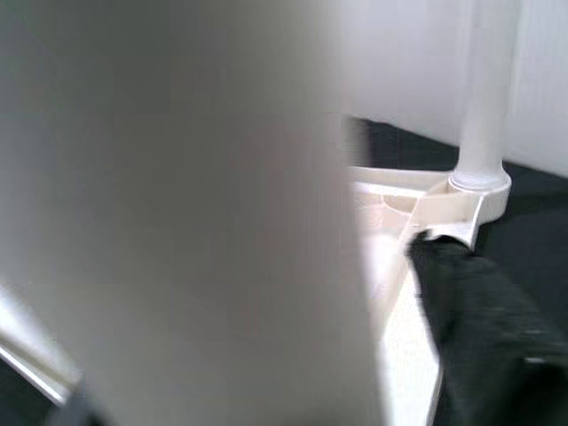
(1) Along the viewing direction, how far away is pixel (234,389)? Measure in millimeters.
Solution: roughly 56 millimeters
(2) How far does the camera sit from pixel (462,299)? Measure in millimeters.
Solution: roughly 68 millimeters
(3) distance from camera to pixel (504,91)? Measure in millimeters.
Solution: roughly 366 millimeters
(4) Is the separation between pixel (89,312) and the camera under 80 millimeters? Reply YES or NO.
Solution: YES
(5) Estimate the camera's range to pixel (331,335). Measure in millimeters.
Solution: roughly 53 millimeters
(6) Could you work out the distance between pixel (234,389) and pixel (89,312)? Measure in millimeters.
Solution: roughly 25 millimeters
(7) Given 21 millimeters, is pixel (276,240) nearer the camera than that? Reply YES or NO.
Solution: NO
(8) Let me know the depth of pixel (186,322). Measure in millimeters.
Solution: roughly 52 millimeters
